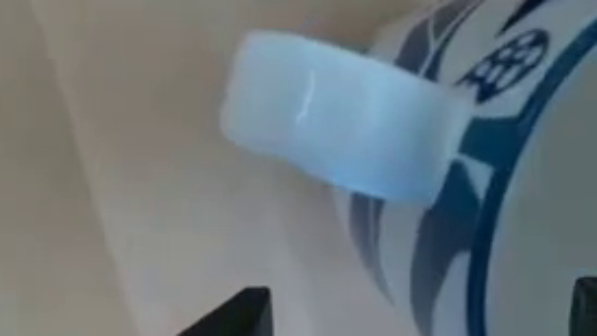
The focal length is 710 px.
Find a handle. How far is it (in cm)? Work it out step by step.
Location: (327, 110)
Endpoints: (231, 71), (449, 160)
Apparent size = sqrt((449 - 231)^2 + (160 - 71)^2) = 235 px
Actual size: about 3.4 cm
Distance = focal length * actual size / apparent size = 710 * 3.4 / 235 = 10.3 cm
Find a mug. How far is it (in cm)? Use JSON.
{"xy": [473, 127], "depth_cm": 9.9}
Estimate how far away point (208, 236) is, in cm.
18.8
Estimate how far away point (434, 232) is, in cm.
10.5
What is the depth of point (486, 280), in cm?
9.6
